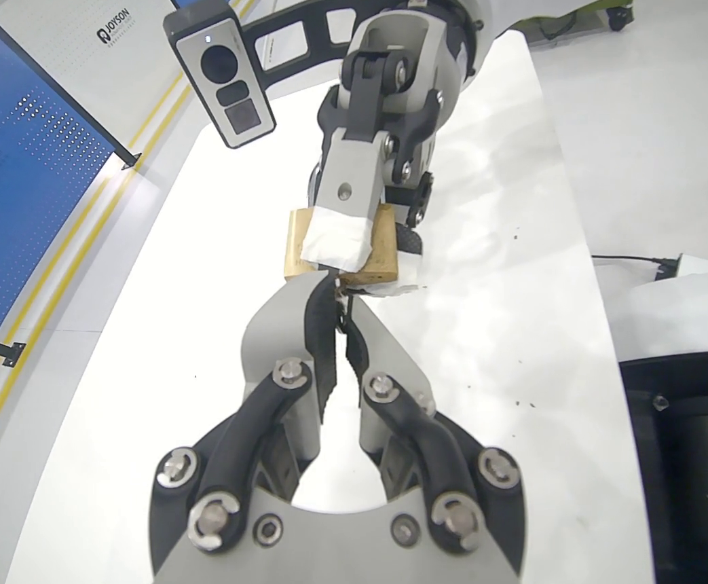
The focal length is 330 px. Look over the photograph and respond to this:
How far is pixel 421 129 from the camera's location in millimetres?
127

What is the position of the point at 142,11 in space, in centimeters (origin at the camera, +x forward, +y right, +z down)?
(220.2, -152.7, -203.5)

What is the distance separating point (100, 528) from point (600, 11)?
7.581ft

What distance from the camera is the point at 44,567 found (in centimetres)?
28.6

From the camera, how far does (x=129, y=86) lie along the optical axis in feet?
7.096

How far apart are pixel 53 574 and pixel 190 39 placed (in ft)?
1.589

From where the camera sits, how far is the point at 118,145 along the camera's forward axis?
6.792 ft

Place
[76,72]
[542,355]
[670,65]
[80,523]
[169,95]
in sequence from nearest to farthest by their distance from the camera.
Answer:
[542,355], [80,523], [670,65], [76,72], [169,95]

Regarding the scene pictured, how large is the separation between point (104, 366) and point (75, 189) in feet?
6.876

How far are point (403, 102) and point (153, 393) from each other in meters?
0.387

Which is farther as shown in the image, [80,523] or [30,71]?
[30,71]

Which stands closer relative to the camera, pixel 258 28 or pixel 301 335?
pixel 301 335

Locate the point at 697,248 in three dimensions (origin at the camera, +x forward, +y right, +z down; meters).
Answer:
(0.797, 0.886, -0.114)

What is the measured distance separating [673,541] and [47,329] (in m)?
2.272

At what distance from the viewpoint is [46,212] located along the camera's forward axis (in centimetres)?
170.9

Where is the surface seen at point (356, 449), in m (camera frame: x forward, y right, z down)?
(0.256, 0.002, 0.127)

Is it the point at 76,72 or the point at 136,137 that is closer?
the point at 76,72

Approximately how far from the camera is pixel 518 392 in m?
0.241

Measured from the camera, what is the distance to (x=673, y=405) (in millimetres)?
480

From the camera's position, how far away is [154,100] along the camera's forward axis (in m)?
2.358

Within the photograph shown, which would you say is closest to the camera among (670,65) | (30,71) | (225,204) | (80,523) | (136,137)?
(80,523)

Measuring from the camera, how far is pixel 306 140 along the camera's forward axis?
502 millimetres

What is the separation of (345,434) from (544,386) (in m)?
0.159
